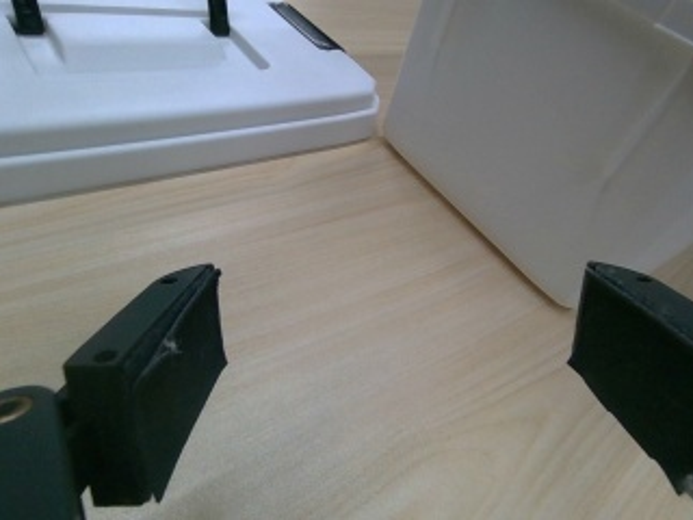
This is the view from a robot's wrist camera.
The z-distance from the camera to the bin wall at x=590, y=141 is 0.19m.
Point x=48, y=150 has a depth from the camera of 0.19m.
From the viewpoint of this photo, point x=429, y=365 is 0.19m away.
